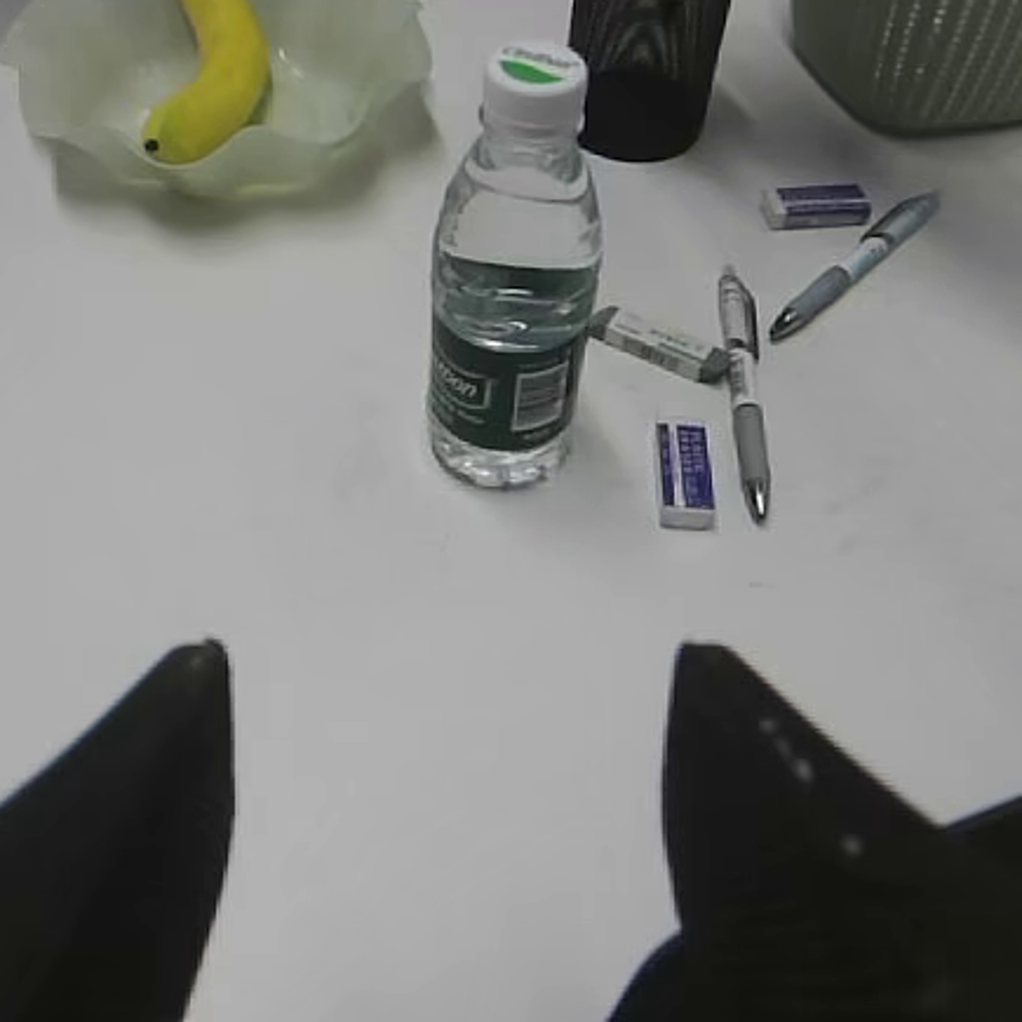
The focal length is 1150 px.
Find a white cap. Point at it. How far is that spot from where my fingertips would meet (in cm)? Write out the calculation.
Where the fingertips would meet: at (447, 756), depth ~ 12.0 cm
White cap: at (532, 81), depth ~ 34.2 cm
Ahead = object depth - fingertip depth = 34.2 - 12.0 = 22.2 cm
Right of the fingertips ~ 3.0 cm
Down from the fingertips ~ -13.4 cm
Straight-line distance = sqrt(ahead**2 + right**2 + down**2) = sqrt(22.2**2 + 3.0**2 + (-13.4)**2) = 26.1 cm
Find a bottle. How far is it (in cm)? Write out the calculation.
Location: (518, 252)
Edge pixels: (433, 263), (597, 266)
Span in pixels = sqrt((597 - 433)**2 + (266 - 263)**2) = 164 px
Real span ~ 5.5 cm
Distance from the camera = focal length * real span / span in pixels = 1150 * 5.5 / 164 = 38.6 cm
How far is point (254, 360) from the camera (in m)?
0.498
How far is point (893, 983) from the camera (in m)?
0.066
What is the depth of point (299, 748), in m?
0.377
